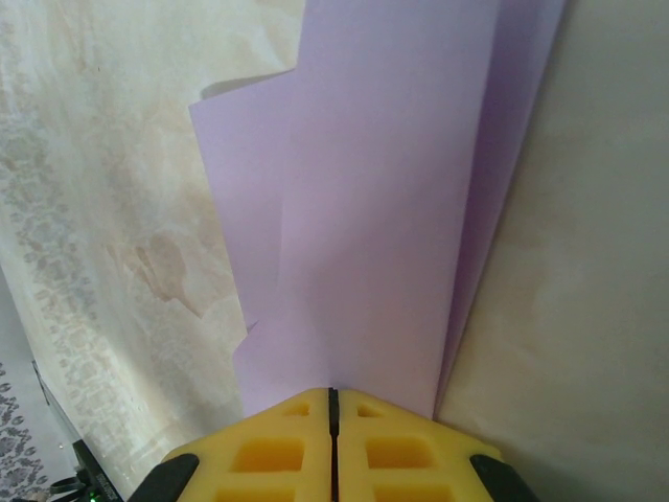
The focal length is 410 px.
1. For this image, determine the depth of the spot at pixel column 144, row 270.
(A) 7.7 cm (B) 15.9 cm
B
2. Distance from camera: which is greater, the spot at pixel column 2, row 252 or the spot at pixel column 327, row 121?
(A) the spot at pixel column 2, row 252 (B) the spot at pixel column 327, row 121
A
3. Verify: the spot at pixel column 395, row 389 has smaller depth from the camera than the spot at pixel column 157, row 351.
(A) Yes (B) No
A
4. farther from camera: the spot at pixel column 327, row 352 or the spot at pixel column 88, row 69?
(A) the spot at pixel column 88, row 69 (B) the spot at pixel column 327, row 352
A
